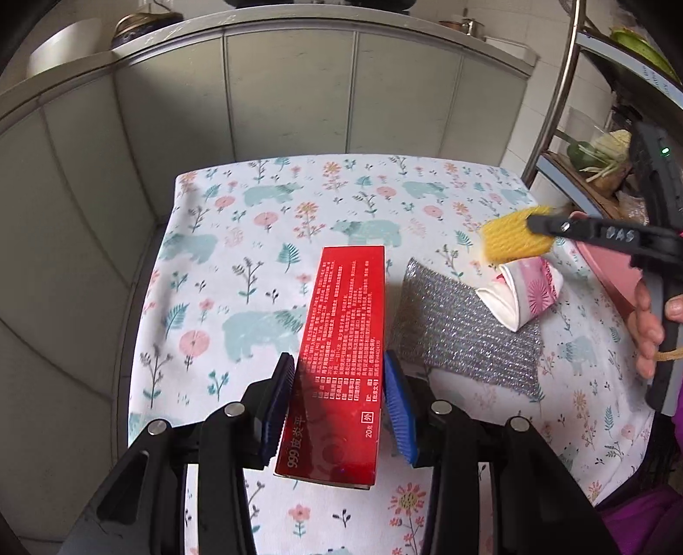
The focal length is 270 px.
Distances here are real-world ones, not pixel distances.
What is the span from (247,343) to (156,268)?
0.113 m

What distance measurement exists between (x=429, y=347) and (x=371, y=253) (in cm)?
7.4

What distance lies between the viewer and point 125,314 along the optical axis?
0.619 m

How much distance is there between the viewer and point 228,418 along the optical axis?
67 millimetres

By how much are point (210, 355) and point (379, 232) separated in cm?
17.9

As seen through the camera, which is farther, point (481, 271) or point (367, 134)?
point (367, 134)

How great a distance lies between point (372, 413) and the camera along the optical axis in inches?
3.88

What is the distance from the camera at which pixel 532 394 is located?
149 mm

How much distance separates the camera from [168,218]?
90.3 centimetres

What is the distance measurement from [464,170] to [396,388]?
36.8 cm

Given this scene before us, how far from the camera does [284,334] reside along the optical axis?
0.174 m

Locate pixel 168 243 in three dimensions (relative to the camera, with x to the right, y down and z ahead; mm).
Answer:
(-161, -34, 211)

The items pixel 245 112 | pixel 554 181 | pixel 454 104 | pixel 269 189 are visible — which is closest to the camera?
pixel 269 189

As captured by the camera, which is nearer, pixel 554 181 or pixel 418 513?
pixel 418 513

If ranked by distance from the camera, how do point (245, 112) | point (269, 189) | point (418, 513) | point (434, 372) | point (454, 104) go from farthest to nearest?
point (454, 104), point (245, 112), point (269, 189), point (434, 372), point (418, 513)

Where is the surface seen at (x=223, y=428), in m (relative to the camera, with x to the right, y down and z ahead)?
(-0.034, 0.043, 0.063)

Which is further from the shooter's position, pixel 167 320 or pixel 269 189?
pixel 269 189

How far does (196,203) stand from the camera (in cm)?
25.8

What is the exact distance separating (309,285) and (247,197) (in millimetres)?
140

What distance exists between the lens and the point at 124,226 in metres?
0.642

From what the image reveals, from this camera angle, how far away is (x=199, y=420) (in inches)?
5.00

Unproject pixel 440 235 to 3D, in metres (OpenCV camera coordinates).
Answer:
(0.099, -0.043, 0.255)

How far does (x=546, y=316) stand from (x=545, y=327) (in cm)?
1.4
